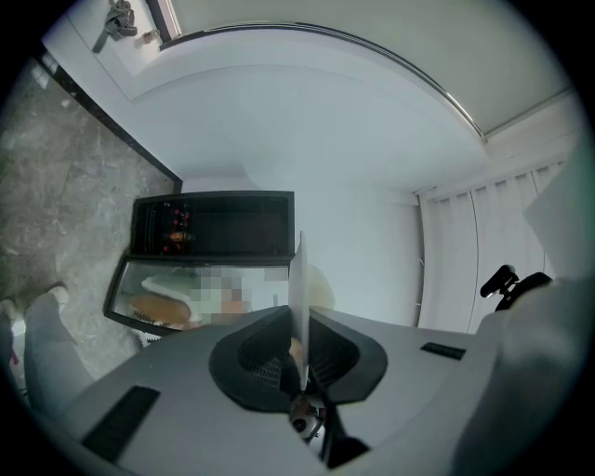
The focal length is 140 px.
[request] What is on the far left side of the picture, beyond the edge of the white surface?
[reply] It is a mottled grey floor.
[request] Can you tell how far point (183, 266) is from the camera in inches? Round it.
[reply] ~22 inches
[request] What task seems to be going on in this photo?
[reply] The gripper seems to be handling a thin, pale, flat item beside some open containers, perhaps to sort or move it.
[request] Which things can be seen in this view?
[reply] A black gripper, black-rimmed containers, a white surface, a grey floor and someone's shoes.
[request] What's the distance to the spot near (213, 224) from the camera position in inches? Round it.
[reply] ~35 inches
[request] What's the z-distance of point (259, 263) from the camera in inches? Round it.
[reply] ~24 inches
